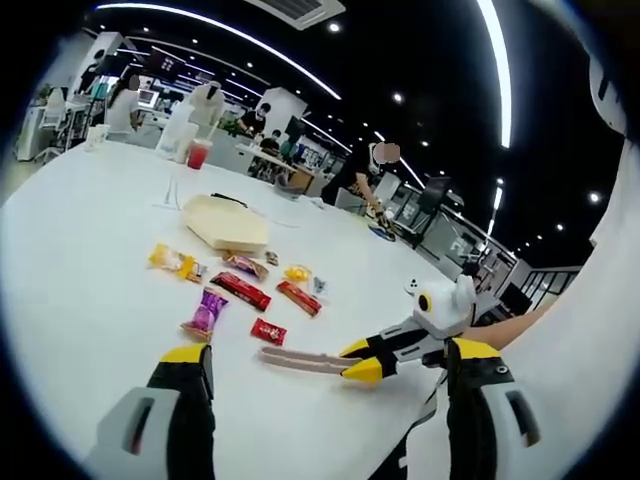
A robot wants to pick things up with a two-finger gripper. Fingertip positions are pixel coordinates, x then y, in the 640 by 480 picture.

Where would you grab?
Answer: [[305, 380], [309, 348]]

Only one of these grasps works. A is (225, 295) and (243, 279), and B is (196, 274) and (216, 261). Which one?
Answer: A

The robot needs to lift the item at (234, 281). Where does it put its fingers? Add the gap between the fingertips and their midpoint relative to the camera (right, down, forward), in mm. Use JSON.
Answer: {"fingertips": [[242, 307], [252, 284]], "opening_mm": 63, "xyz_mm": [-121, 73, 300]}

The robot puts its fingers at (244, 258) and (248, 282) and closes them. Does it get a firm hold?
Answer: Yes

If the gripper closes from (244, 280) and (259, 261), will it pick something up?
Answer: Yes

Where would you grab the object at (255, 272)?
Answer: [[246, 281], [257, 261]]

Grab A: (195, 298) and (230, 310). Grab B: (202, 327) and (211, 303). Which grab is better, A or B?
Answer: A

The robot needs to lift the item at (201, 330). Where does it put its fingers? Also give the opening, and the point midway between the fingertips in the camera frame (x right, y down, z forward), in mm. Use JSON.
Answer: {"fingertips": [[191, 304], [225, 320]], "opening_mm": 49, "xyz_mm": [-150, 83, 226]}

